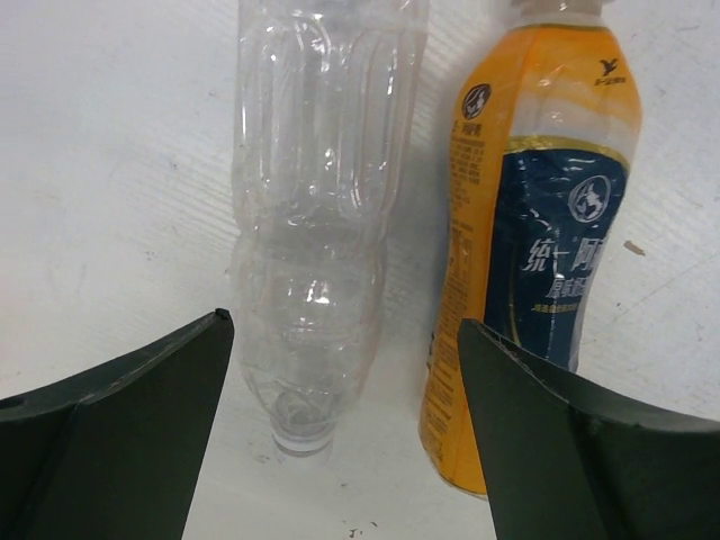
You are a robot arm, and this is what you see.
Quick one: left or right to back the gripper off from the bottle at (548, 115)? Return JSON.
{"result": "left"}

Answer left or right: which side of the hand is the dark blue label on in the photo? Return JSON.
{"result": "right"}

